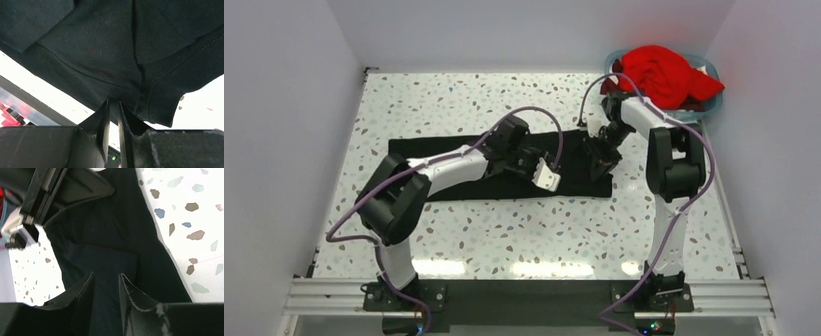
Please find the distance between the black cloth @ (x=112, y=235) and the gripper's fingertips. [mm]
106 mm
